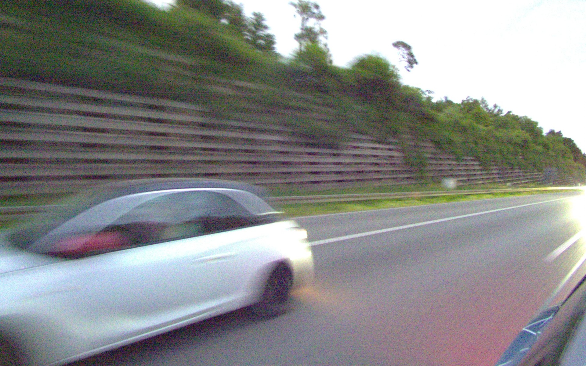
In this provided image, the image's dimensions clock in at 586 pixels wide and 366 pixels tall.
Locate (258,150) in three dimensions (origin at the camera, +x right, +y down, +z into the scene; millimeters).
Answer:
(-1726, -1590, 17202)

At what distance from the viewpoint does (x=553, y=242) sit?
7.27 metres

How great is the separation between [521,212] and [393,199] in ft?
19.4

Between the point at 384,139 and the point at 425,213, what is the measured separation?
1265cm

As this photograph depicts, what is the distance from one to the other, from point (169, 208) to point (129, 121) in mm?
11701

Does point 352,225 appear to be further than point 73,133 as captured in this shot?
No

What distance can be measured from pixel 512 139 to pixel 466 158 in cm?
2175

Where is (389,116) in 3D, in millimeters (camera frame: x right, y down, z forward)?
(8697, -5210, 26172)

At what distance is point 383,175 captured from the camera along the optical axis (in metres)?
24.3

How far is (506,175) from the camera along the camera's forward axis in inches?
1832

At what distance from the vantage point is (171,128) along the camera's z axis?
1381 cm

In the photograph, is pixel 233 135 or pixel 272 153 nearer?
pixel 233 135

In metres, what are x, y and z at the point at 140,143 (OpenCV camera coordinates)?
(-6.30, -1.46, 12.86)

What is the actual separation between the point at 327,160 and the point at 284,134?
3878 mm

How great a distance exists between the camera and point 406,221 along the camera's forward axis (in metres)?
10.5

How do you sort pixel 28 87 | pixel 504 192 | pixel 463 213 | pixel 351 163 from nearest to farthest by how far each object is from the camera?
pixel 28 87
pixel 463 213
pixel 351 163
pixel 504 192

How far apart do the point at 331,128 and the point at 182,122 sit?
10235 mm

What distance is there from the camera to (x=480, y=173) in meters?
38.7

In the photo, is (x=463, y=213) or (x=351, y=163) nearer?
(x=463, y=213)

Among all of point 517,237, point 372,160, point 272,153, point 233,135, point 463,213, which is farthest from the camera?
point 372,160

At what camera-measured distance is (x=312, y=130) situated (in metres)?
19.1

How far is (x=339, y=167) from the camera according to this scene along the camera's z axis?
824 inches

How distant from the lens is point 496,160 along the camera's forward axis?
43.4 metres
